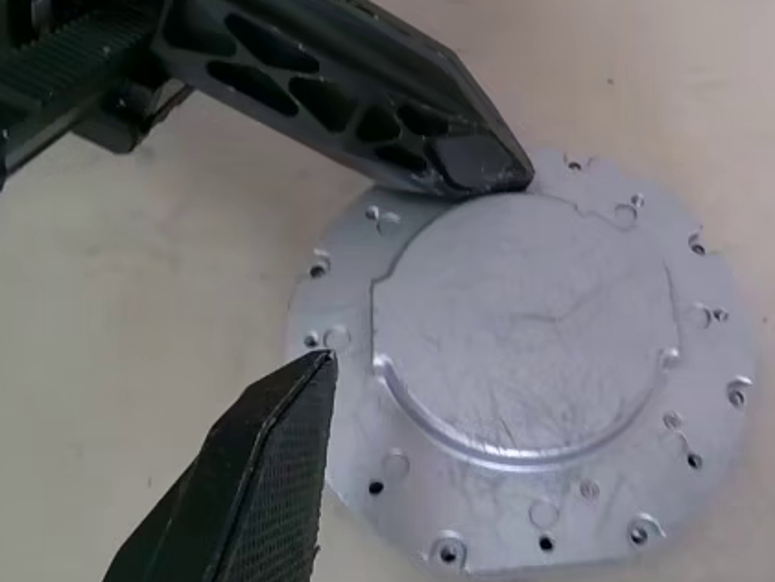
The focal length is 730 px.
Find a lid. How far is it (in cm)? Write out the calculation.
Position in the image: (523, 364)
Opposite edges: (481, 198), (581, 563)
Span in pixels = √((581 − 481)² + (563 − 198)²) = 378 px
True span ≈ 7.7 cm
Distance = focal length × true span / span in pixels = 730 × 7.7 / 378 = 14.9 cm
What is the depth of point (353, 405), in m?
0.144
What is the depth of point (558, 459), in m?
0.139
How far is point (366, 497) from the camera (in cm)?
13.7
